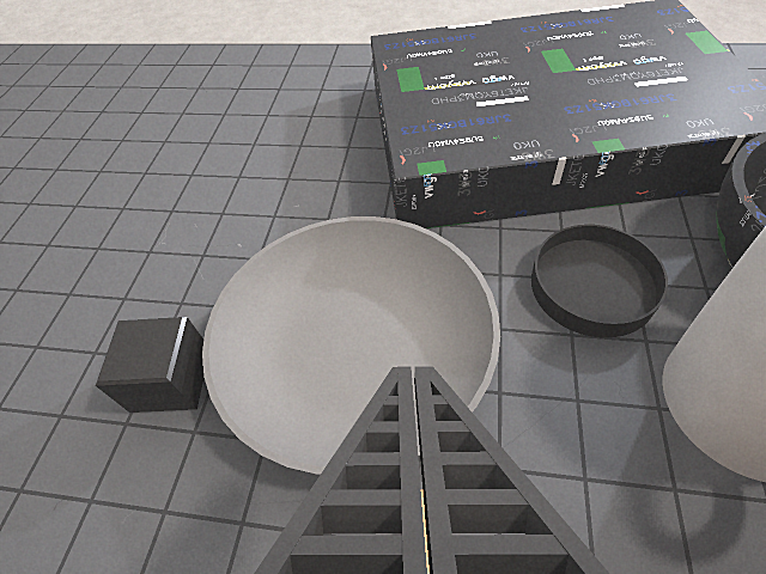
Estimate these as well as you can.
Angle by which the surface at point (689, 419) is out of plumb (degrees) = 2 deg
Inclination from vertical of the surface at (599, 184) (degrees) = 0 deg
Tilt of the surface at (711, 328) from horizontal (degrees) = 89 deg
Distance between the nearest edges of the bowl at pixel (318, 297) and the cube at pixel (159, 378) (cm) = 0.7 cm
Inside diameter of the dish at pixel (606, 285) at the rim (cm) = 6.2 cm
